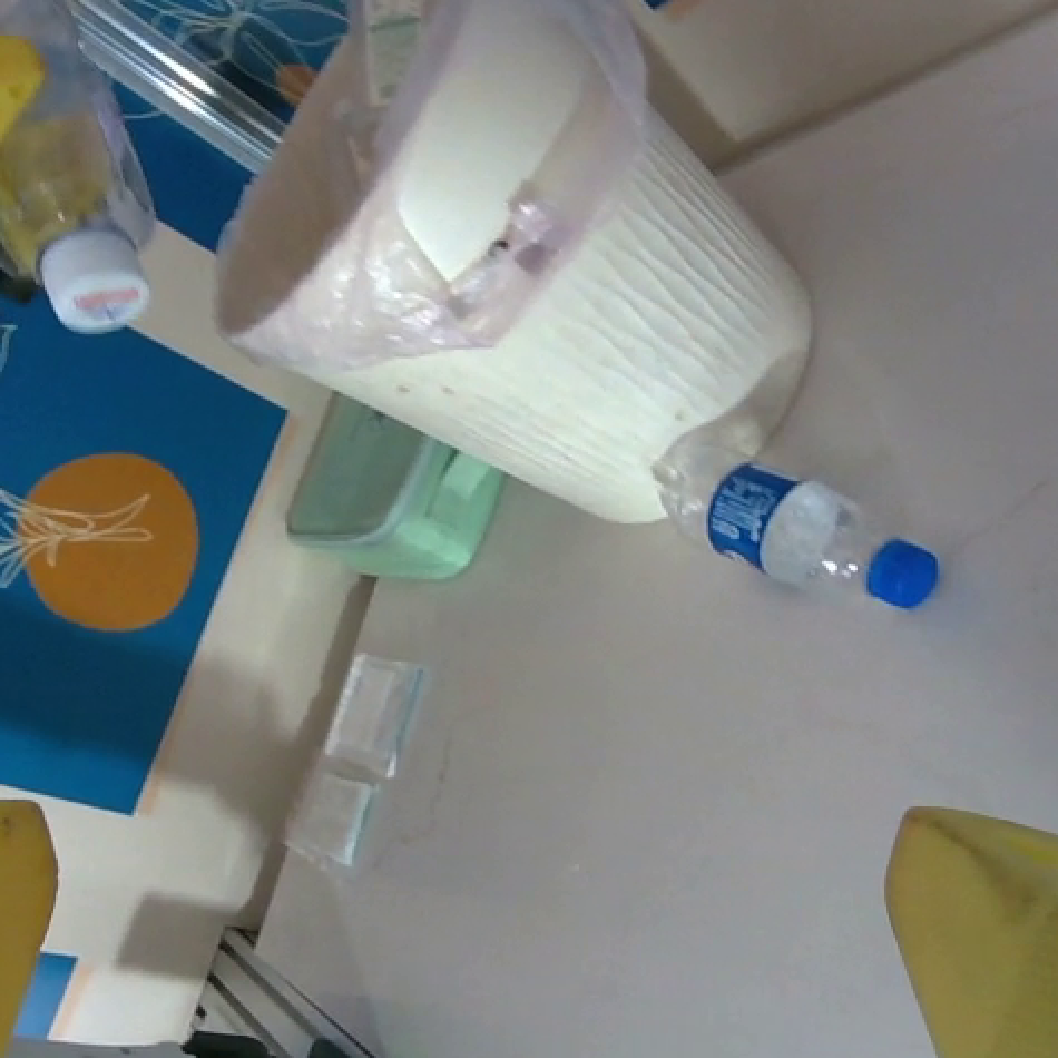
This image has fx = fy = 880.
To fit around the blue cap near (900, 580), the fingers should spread 3.0 cm.
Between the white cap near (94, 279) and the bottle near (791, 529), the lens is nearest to the white cap.
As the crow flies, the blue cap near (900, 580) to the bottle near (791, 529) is 6.0 cm.
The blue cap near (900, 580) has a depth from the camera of 40.9 cm.
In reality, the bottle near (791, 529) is 5.3 cm wide.
